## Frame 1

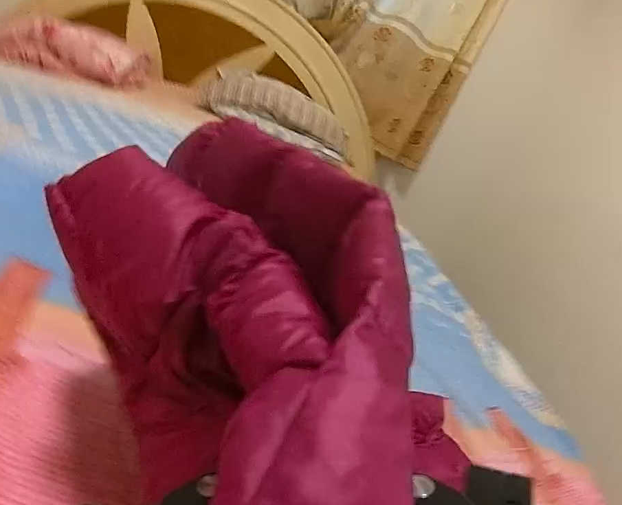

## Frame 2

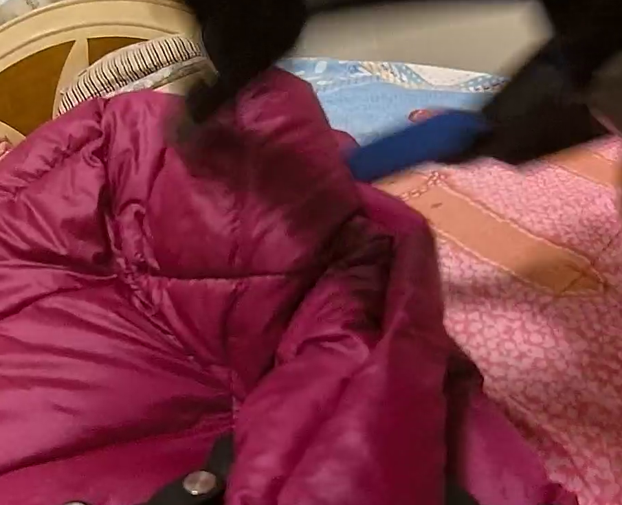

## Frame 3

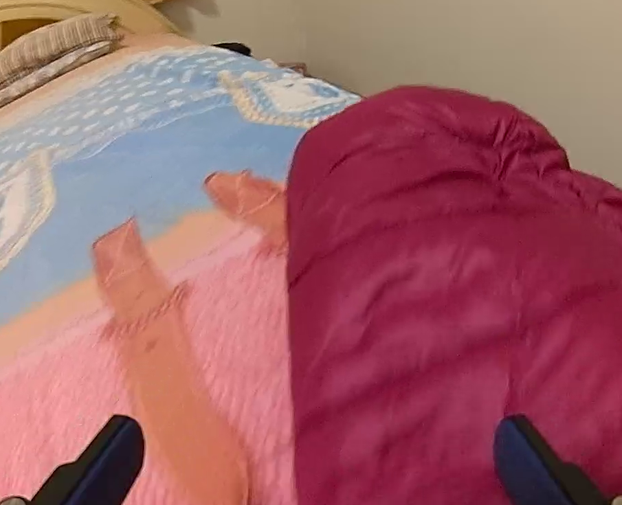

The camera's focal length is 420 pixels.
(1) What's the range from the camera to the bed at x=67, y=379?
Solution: From the lens, the bed at x=67, y=379 is about 0.22 metres away.
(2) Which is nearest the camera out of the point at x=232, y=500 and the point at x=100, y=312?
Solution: For the point at x=232, y=500 versus the point at x=100, y=312, closer to the camera is the point at x=232, y=500.
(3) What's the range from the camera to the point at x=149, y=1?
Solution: From the lens, the point at x=149, y=1 is about 1.41 metres away.
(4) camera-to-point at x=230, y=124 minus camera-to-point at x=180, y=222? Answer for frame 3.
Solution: From the viewpoint, the point at x=230, y=124 is farther than the point at x=180, y=222 by approximately 0.15 metres.
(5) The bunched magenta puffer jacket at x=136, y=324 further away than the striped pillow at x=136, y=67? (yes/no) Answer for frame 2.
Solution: no
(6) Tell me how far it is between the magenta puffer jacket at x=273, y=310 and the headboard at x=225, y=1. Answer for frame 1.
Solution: Measured in 3D, the distance from the magenta puffer jacket at x=273, y=310 to the headboard at x=225, y=1 is 1.77 metres.
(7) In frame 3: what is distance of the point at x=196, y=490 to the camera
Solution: Measured from the camera, the point at x=196, y=490 is 0.16 metres away.
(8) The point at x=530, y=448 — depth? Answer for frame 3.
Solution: In camera coordinates, the point at x=530, y=448 has a depth of 0.08 metres.
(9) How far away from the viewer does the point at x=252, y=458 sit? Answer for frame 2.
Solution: The point at x=252, y=458 has a depth from the camera of 0.07 metres.
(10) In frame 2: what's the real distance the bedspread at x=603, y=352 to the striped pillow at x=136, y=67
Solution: The vector from the bedspread at x=603, y=352 to the striped pillow at x=136, y=67 has a length of 1.54 metres.
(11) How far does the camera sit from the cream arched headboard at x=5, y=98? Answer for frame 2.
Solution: The cream arched headboard at x=5, y=98 has a depth from the camera of 1.30 metres.
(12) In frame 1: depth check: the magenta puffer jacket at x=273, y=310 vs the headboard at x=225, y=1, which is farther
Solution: Between the magenta puffer jacket at x=273, y=310 and the headboard at x=225, y=1, the object deeper in the scene is the headboard.
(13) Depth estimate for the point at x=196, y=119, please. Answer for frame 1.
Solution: The camera sees the point at x=196, y=119 at a depth of 1.22 metres.
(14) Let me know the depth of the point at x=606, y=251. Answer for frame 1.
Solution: The photo places the point at x=606, y=251 at a depth of 1.32 metres.
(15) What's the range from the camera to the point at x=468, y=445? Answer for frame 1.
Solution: From where the picture was taken, the point at x=468, y=445 is about 0.42 metres away.
